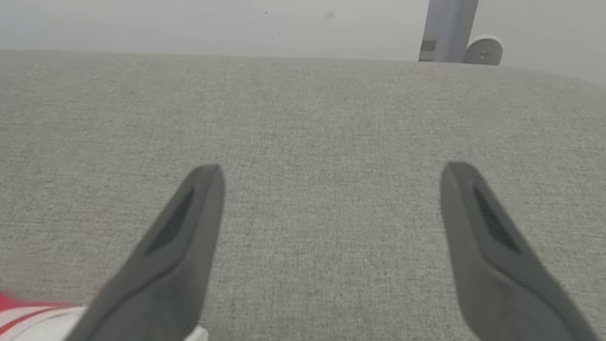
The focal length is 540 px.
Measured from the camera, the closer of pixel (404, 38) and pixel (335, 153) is pixel (335, 153).
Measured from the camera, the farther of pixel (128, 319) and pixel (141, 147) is pixel (141, 147).
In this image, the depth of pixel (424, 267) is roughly 26.3 centimeters.
